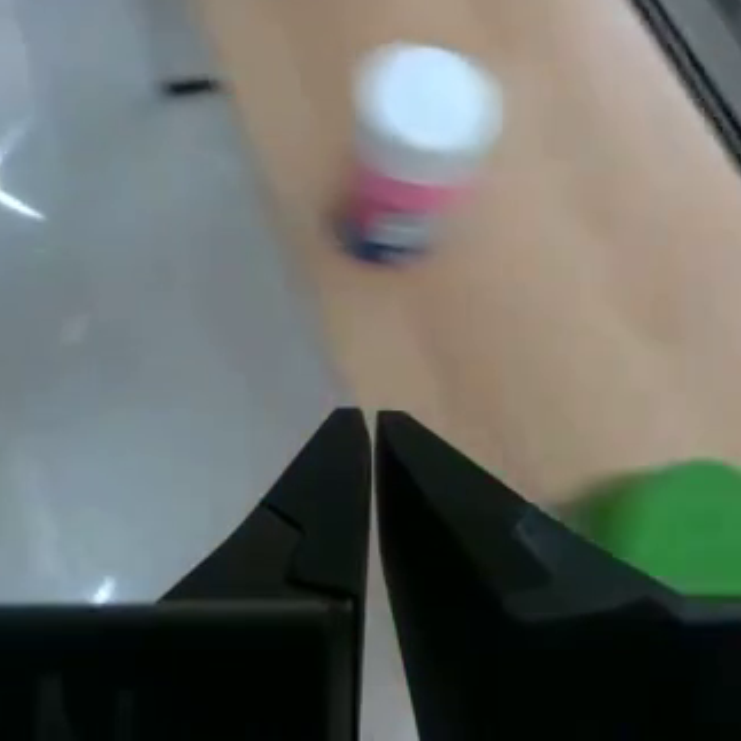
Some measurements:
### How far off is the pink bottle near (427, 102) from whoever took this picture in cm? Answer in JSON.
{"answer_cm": 21.1}

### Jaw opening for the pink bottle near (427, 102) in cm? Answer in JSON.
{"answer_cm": 3.7}

